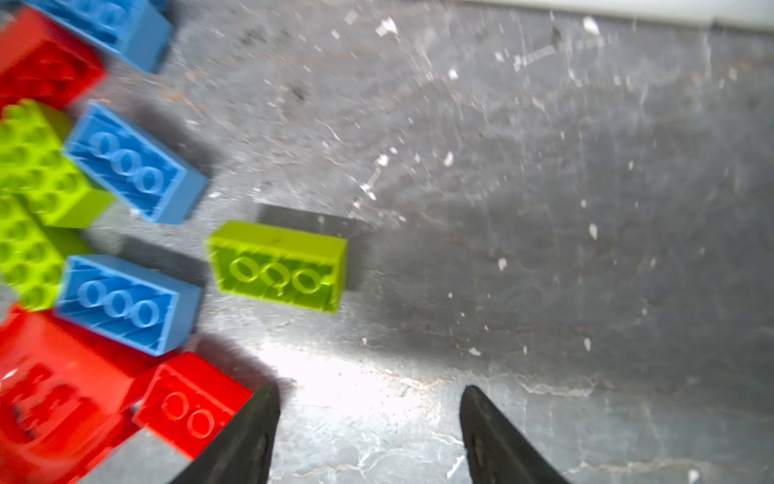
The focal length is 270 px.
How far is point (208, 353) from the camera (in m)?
0.160
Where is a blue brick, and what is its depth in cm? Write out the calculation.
Pixel: (117, 153)
Edge pixels: (113, 193), (155, 139)
Size in the image = √((155 − 113)² + (193 − 139)²) = 68 px
Actual size ≈ 3.5 cm
Distance from the camera = focal length × actual size ÷ size in the image = 270 × 3.5 ÷ 68 = 13.9 cm
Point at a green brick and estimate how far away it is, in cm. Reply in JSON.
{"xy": [275, 264], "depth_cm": 13.2}
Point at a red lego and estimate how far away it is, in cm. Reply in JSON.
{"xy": [194, 399], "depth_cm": 13.9}
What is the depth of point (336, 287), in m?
0.134
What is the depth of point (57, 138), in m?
0.153
